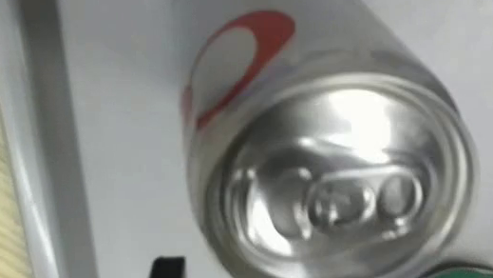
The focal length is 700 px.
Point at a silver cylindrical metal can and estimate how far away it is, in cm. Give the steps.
Position in the image: (328, 124)
Opposite edges: (199, 227), (394, 36)
Span in the image = sqrt((394 - 199)^2 + (227 - 36)^2) = 273 px
Real span: about 5.7 cm
Distance from the camera = focal length * real span / span in the image = 700 * 5.7 / 273 = 14.6 cm
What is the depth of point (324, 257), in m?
0.148
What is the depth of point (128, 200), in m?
0.252
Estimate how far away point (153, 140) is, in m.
0.240
